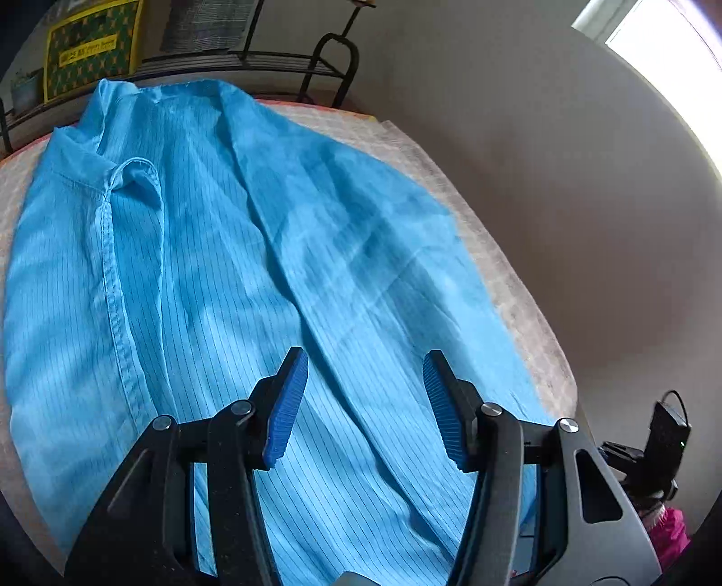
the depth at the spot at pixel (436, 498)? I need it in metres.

0.155 m

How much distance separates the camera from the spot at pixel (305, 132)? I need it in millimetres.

313 mm

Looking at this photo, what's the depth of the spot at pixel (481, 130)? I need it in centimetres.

85.2 cm

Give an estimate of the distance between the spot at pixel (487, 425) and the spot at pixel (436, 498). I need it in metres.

0.149 m

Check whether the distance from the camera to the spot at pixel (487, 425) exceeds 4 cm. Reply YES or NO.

YES

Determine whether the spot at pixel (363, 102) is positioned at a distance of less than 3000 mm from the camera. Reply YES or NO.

YES

